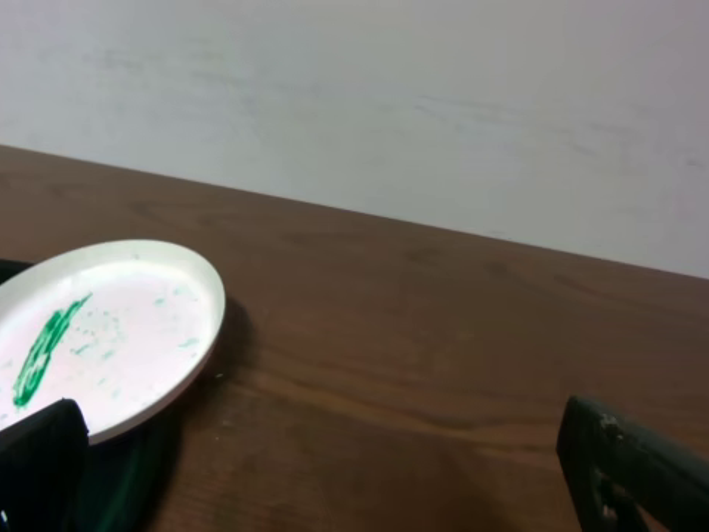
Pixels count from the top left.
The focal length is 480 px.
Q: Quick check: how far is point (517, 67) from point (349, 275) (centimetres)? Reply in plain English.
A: It comes to 28.5 cm.
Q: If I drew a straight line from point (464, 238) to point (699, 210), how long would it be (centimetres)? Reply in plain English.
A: Roughly 25.3 cm.
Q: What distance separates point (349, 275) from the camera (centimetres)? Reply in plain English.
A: That's 48.4 cm.
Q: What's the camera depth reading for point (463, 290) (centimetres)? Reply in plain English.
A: Roughly 49.1 cm.
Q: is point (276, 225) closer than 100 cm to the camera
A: Yes
